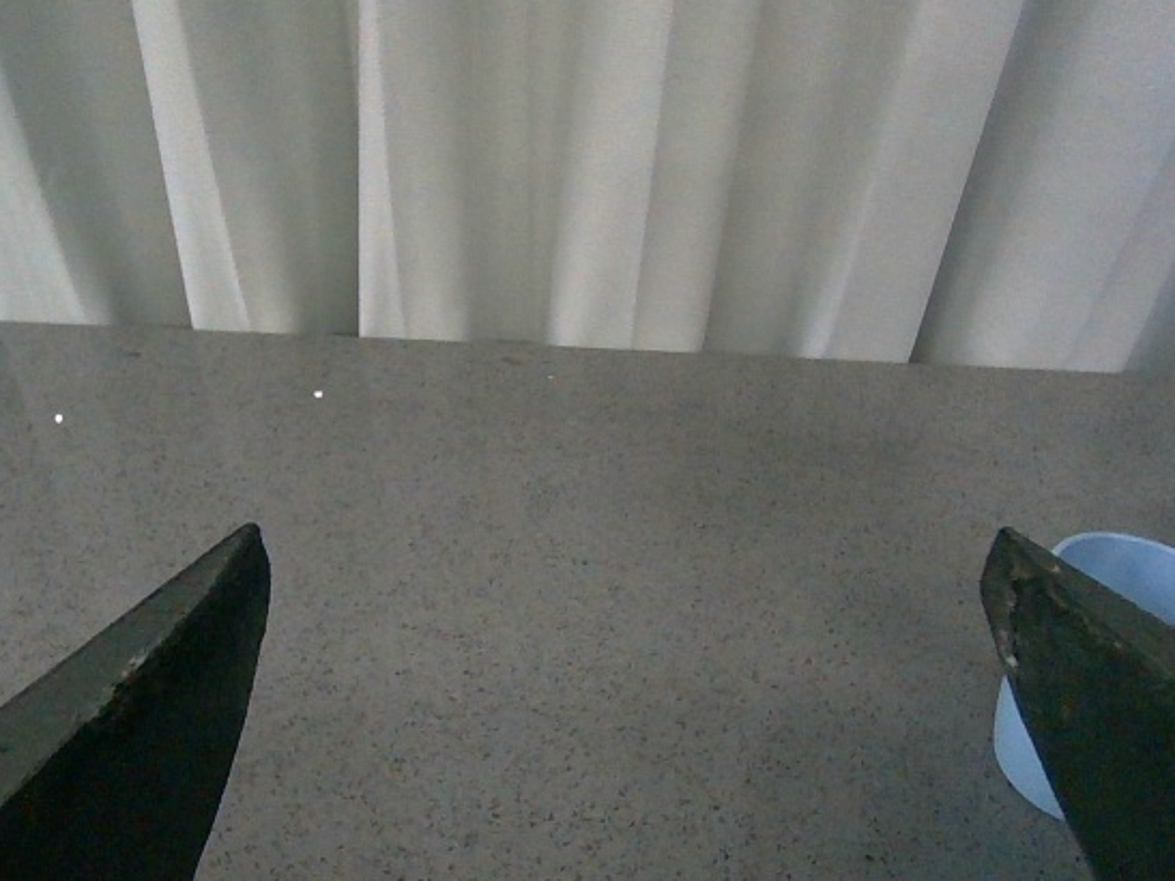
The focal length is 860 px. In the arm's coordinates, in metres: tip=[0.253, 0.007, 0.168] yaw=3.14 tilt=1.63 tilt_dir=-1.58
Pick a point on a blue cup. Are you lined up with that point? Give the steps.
Blue cup: pixel (1152, 574)
Where the gripper would land if lowered straight down: below the image
Error right in the image ≈ 0.248 m
Error up in the image ≈ 0.190 m
Image right, in the arm's axes = (cos(yaw), sin(yaw)) = (cos(3.14), sin(3.14)) = (-1.000, 0.002)
Image up, in the arm's axes = (-sin(yaw), cos(yaw)) = (-0.002, -1.000)
Move = error right × image right + error up × image up = 0.248 × (-1.000, 0.002) + 0.190 × (-0.002, -1.000) = (-0.248, -0.190) m
Goal = tip + move = (0.253, 0.007) + (-0.248, -0.190) = (0.005, -0.183) m
Distance to move = √((-0.248)² + (-0.190)²) = 0.312 m
Lined up (within 0.02 m)? 0.312 ≥ 0.02, so no
